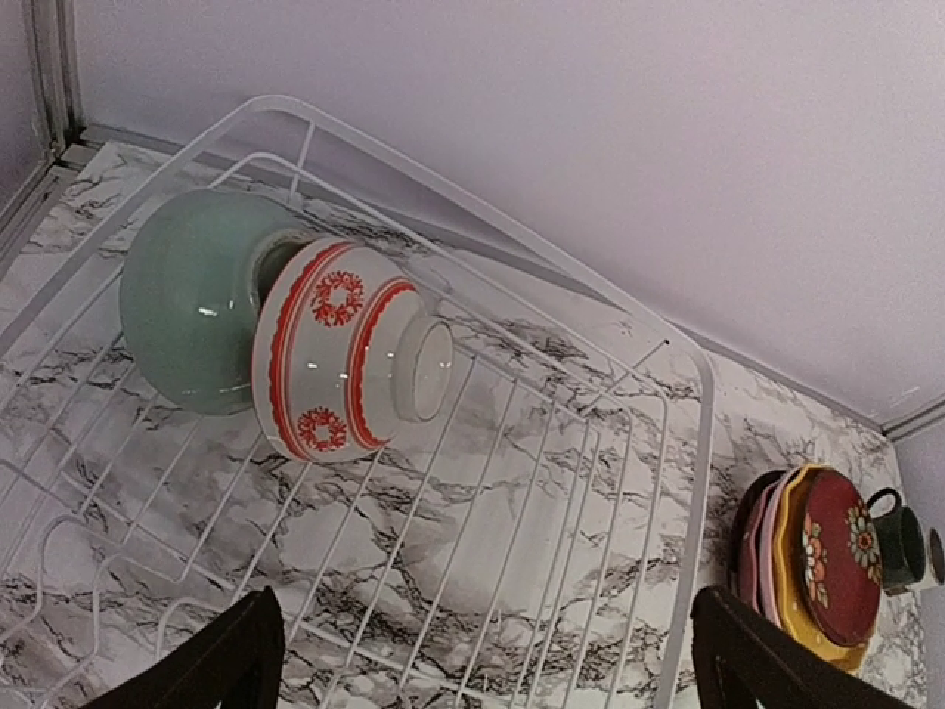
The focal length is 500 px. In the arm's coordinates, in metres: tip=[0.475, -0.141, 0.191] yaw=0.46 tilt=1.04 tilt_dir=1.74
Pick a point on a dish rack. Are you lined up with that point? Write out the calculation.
Dish rack: pixel (123, 557)
Spot straight below the gripper: (340, 628)
Error right in the picture: about -0.121 m
Error up in the picture: about 0.017 m
Picture right, in the arm's axes = (cos(yaw), sin(yaw)) = (cos(0.46), sin(0.46)) = (0.896, 0.444)
Picture up, in the arm's axes = (-sin(yaw), cos(yaw)) = (-0.444, 0.896)
Move = error right * picture right + error up * picture up = -0.121 * (0.896, 0.444) + 0.017 * (-0.444, 0.896) = (-0.116, -0.038) m
New position = tip + move = (0.475, -0.141) + (-0.116, -0.038) = (0.359, -0.179) m
Distance to move = sqrt((-0.116)^2 + (-0.038)^2) = 0.122 m
Lined up (within 0.02 m)? 0.122 >= 0.02, so no
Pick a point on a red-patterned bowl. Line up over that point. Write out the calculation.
Red-patterned bowl: pixel (352, 361)
Spot straight below the gripper: (340, 628)
Error right in the picture: about -0.023 m (measured in the arm's xy plane; from this camera angle, the point appears right of the landing spot)
Error up in the picture: about 0.101 m
Picture right, in the arm's axes = (cos(yaw), sin(yaw)) = (cos(0.46), sin(0.46)) = (0.896, 0.444)
Picture up, in the arm's axes = (-sin(yaw), cos(yaw)) = (-0.444, 0.896)
Move = error right * picture right + error up * picture up = -0.023 * (0.896, 0.444) + 0.101 * (-0.444, 0.896) = (-0.065, 0.080) m
New position = tip + move = (0.475, -0.141) + (-0.065, 0.080) = (0.410, -0.061) m
Distance to move = sqrt((-0.065)^2 + 0.080^2) = 0.103 m
Lined up already (within 0.02 m)? 0.103 >= 0.02, so no
